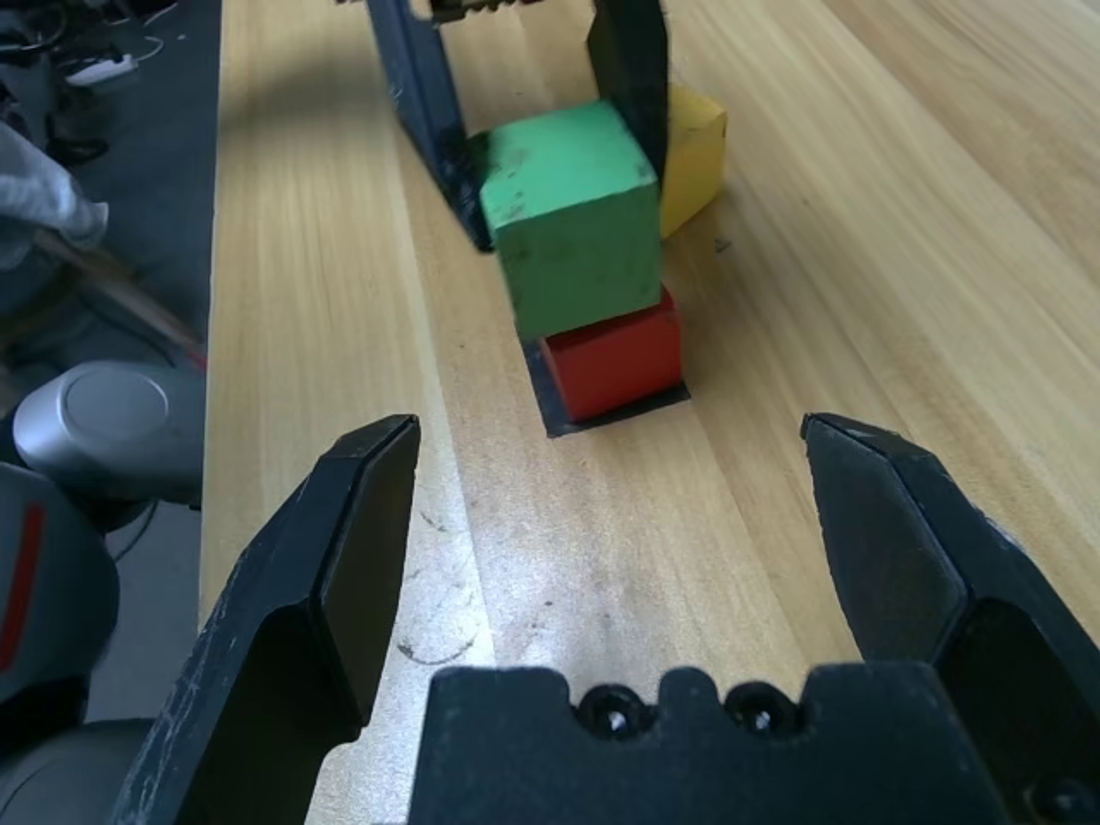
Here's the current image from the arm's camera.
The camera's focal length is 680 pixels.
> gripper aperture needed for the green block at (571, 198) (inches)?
I'd say 1.6 in.
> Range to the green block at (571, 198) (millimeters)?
Its depth is about 158 mm.
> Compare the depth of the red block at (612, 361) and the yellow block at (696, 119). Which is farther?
The yellow block sits farther back.
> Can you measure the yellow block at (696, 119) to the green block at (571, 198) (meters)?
Best guess: 0.109 m.
